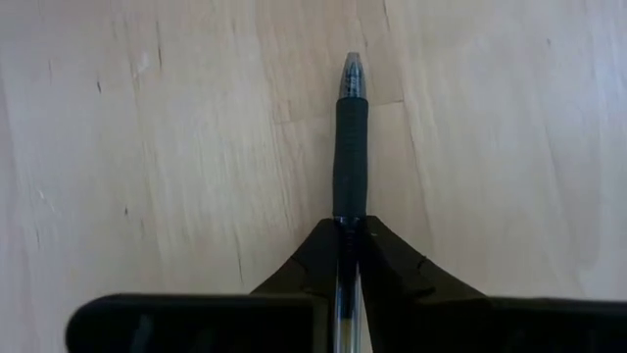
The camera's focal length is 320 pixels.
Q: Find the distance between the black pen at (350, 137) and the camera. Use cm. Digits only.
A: 8.5
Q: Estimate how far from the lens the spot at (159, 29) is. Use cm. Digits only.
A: 8.8
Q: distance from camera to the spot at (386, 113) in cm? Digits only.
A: 8.6
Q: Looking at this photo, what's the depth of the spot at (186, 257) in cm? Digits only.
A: 8.5
